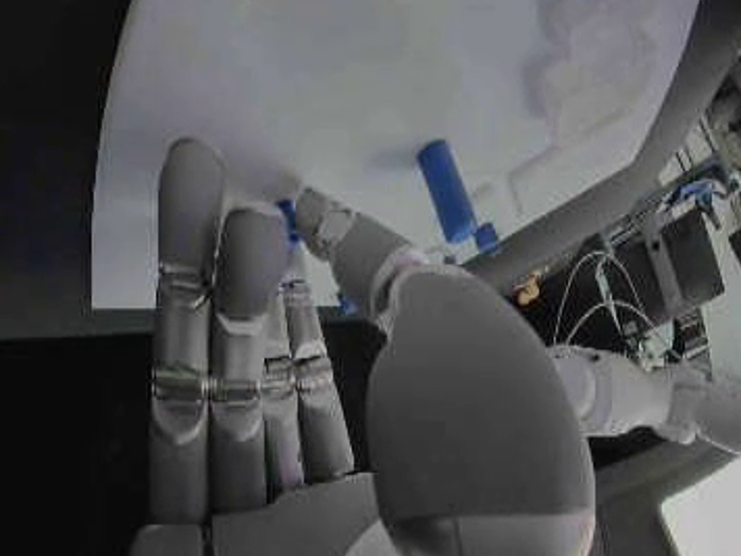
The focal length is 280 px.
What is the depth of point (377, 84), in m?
0.092
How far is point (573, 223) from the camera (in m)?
0.395
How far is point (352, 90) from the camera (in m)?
0.091
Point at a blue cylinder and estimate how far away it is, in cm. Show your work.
Position in the image: (454, 211)
Edge pixels: (431, 145), (464, 239)
Span in pixels = √((464 - 431)² + (239 - 145)²) = 100 px
Real span ≈ 3.9 cm
Depth = focal length × real span / span in pixels = 280 × 3.9 / 100 = 10.9 cm
